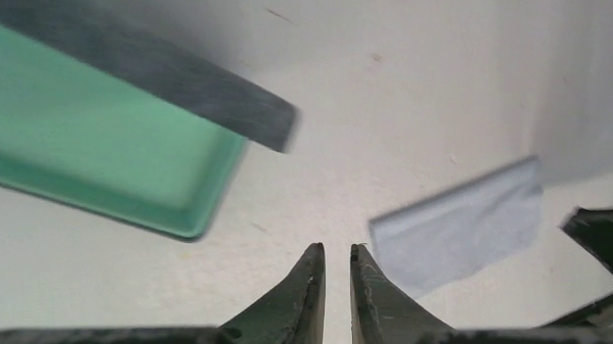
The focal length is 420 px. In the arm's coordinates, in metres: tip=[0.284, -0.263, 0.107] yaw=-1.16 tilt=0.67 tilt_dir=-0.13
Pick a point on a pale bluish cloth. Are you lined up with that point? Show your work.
Pale bluish cloth: pixel (453, 233)
Going straight down, the gripper lands at: (273, 184)
Gap right in the picture ≈ 0.124 m
Gap up in the picture ≈ -0.050 m
Picture right, in the arm's axes = (cos(yaw), sin(yaw)) = (cos(-1.16), sin(-1.16)) = (0.399, -0.917)
Picture up, in the arm's axes = (-sin(yaw), cos(yaw)) = (0.917, 0.399)
Move = gap right × picture right + gap up × picture up = 0.124 × (0.399, -0.917) + (-0.050) × (0.917, 0.399) = (0.004, -0.134) m
Goal = tip + move = (0.284, -0.263) + (0.004, -0.134) = (0.288, -0.397) m
Length of the move = √(0.004² + (-0.134)²) = 0.134 m
Lined up (within 0.02 m)? 0.134 ≥ 0.02, so no
